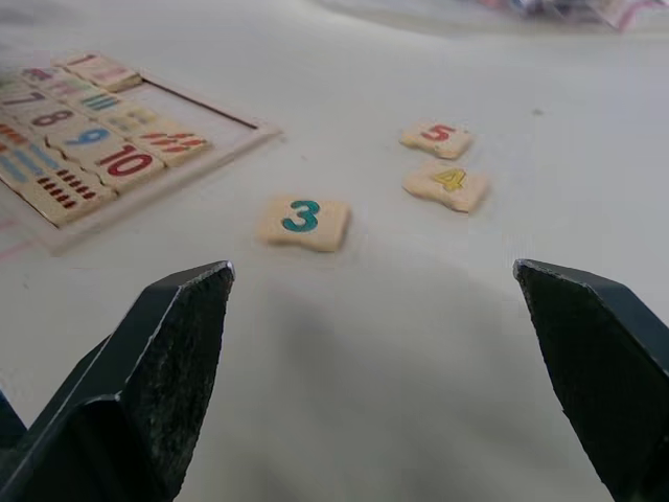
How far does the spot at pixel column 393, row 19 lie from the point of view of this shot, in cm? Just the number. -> 38.0
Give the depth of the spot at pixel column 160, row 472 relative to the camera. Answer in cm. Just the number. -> 6.3
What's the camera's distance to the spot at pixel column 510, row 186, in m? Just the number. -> 0.198
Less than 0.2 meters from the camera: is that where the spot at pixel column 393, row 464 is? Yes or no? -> yes
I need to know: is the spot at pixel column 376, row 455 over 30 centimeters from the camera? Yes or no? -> no
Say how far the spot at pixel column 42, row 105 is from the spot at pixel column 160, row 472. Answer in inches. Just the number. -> 10.4
